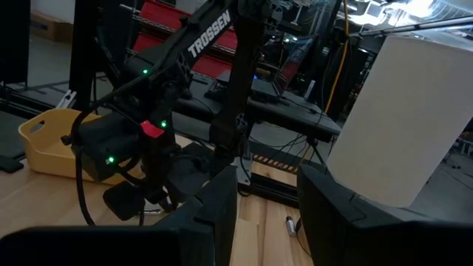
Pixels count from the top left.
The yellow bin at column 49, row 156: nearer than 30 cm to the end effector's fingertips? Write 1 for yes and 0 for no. 0
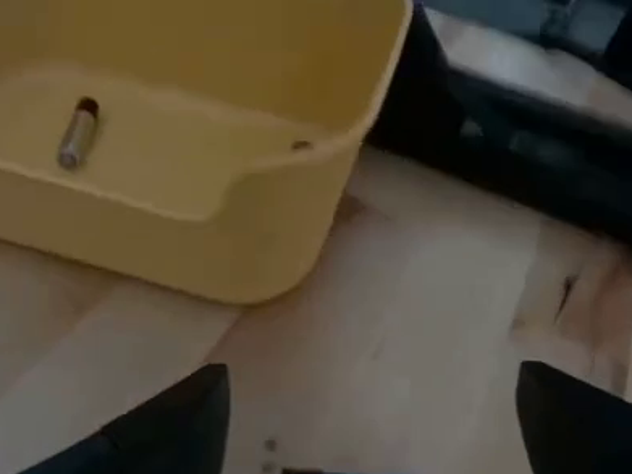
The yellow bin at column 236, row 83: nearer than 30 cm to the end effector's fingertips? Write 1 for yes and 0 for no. 1
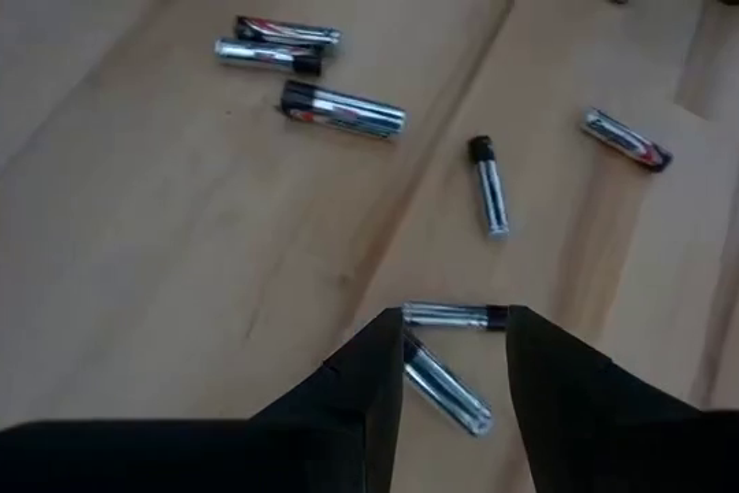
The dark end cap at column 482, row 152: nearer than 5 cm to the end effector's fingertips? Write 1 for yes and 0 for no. 0
